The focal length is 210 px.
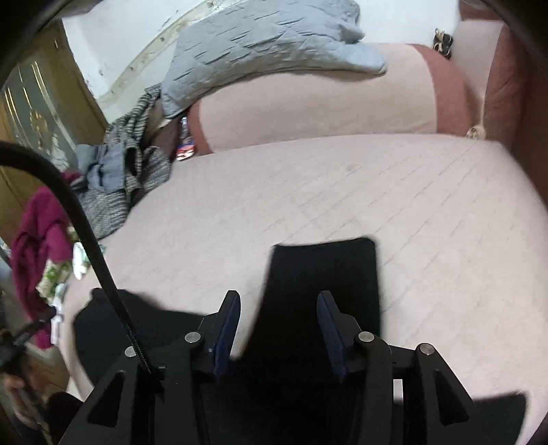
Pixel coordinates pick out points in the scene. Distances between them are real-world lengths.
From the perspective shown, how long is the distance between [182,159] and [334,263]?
54.7 cm

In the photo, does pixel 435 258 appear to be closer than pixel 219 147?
Yes

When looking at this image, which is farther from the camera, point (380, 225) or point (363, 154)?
point (363, 154)

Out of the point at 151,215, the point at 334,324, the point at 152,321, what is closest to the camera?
the point at 334,324

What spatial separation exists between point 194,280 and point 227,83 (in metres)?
0.471

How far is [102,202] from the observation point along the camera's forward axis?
42.4 cm

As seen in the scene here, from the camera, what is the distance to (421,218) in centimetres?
19.2

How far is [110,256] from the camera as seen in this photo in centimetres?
32.3

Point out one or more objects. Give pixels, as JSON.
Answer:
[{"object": "black cable", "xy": [85, 233]}]

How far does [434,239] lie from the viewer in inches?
6.78

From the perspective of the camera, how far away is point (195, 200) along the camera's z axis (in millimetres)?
340

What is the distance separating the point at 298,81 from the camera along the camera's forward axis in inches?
14.61

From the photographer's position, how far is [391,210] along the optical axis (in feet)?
0.692

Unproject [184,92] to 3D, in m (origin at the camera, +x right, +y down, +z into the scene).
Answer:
(-0.249, -0.403, 0.442)

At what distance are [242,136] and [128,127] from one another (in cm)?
38.2

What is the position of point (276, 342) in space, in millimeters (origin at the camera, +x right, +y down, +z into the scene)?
(1, 85, 160)

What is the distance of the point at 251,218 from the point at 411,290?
19.9 cm

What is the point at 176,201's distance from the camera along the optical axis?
365 millimetres
